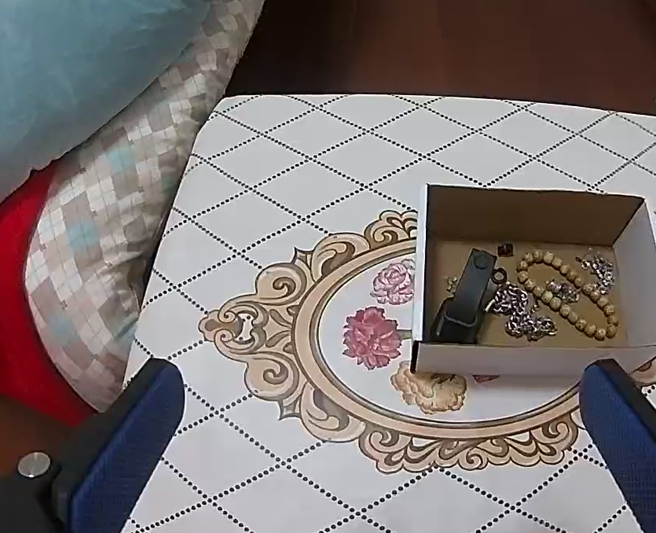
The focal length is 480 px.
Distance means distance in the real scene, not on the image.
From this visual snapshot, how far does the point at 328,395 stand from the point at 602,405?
0.264 meters

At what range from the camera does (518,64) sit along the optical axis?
110.0 centimetres

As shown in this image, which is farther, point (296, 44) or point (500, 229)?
point (296, 44)

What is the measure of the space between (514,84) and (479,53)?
0.143 m

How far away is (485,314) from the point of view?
353mm

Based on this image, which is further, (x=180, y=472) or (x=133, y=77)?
(x=133, y=77)

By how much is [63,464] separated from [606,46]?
148.7cm

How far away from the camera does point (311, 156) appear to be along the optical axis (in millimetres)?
448

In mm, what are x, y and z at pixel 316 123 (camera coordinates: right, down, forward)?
(-13, -142, 466)

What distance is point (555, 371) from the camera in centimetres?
31.1

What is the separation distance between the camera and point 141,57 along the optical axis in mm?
446

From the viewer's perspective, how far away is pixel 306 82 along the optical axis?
1138 millimetres

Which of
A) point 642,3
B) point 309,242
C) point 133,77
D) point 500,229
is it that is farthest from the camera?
point 642,3

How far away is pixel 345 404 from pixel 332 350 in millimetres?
43

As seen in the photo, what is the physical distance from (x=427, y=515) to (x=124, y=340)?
0.294 m

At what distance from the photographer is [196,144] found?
47.4 centimetres

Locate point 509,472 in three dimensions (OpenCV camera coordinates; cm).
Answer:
(12.2, 14.7, 29.9)

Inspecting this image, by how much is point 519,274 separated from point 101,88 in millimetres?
419

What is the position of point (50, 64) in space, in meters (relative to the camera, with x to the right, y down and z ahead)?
(-0.266, -0.179, 0.371)

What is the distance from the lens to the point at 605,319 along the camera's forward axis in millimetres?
335

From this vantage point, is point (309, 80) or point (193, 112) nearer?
point (193, 112)

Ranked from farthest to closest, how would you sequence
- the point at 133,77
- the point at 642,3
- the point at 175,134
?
the point at 642,3, the point at 175,134, the point at 133,77

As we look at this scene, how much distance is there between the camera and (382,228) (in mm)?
402
